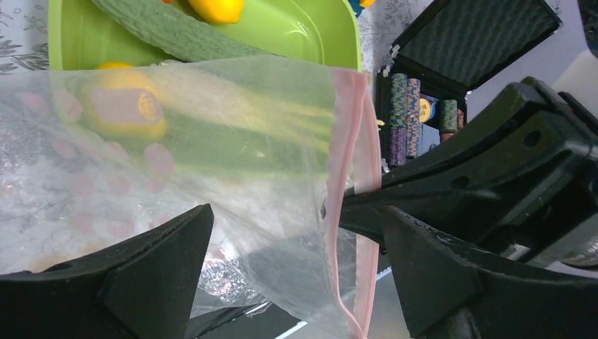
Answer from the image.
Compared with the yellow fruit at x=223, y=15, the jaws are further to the right in the image.
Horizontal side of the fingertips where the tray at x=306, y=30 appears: right
